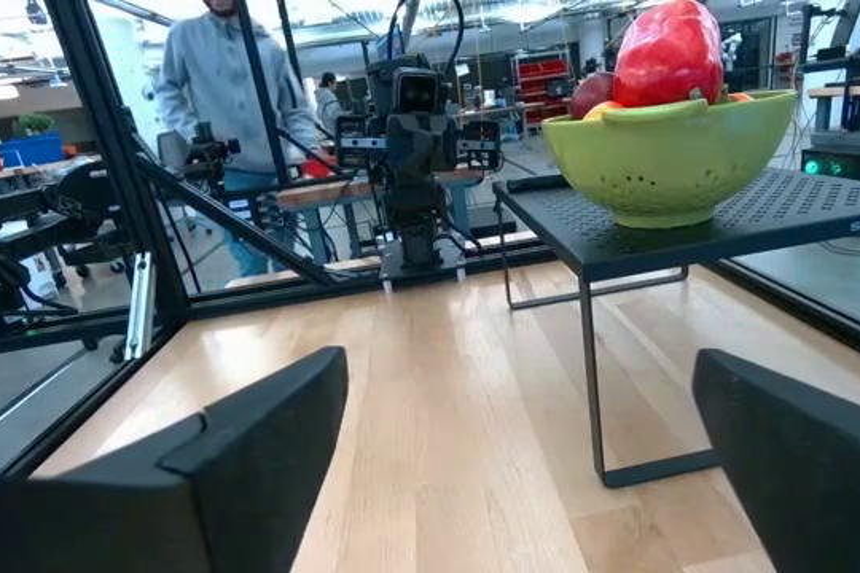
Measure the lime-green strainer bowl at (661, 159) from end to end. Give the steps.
Real size ≈ 11.6 cm
Edges: (566, 177), (772, 153)
Apparent size = √((772 - 566)² + (177 - 153)²) = 207 px
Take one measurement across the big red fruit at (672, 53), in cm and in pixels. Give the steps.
Real size ≈ 5.2 cm
Edges: (620, 53), (720, 53)
Apparent size = 720 - 620 = 100 px
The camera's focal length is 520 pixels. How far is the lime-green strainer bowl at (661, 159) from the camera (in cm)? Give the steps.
Distance = focal length · real size / apparent size = 520 · 11.6 / 207 = 29.1 cm
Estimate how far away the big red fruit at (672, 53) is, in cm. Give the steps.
Distance = focal length · real size / apparent size = 520 · 5.2 / 100 = 27.0 cm
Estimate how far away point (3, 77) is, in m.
3.168
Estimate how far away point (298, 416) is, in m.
0.083
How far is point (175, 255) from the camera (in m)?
0.729
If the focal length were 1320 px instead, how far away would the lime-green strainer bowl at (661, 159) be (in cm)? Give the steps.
Distance = focal length · real size / apparent size = 1320 · 11.6 / 207 = 74.0 cm
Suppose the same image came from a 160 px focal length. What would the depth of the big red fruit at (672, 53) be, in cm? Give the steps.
Distance = focal length · real size / apparent size = 160 · 5.2 / 100 = 8.3 cm
